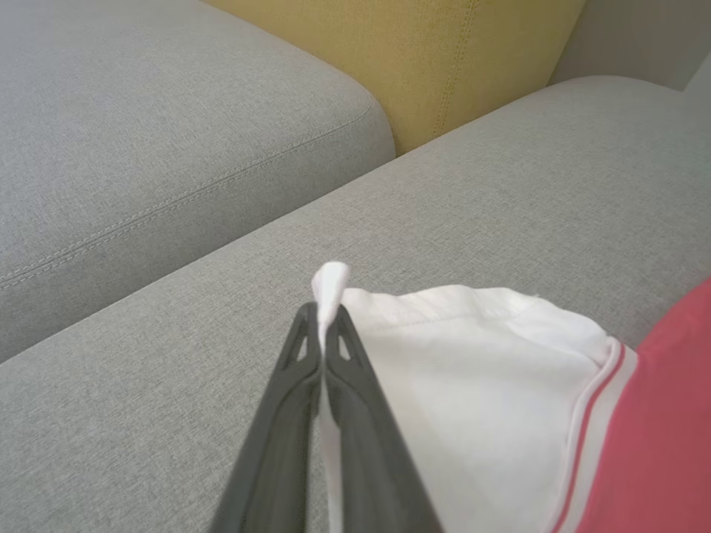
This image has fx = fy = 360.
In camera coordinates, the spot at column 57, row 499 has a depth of 14 cm.
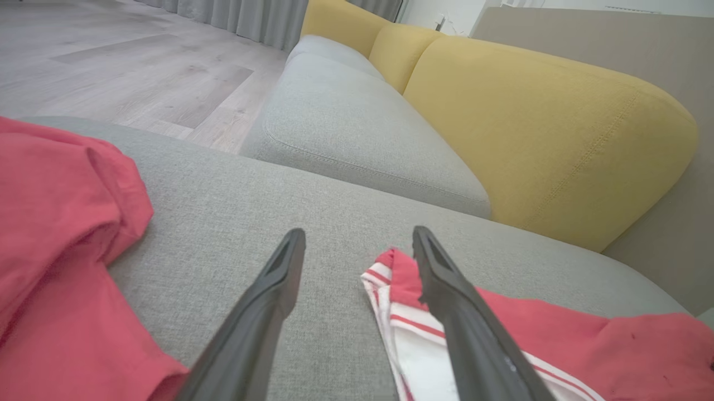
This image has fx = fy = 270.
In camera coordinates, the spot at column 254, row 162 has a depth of 34 cm.
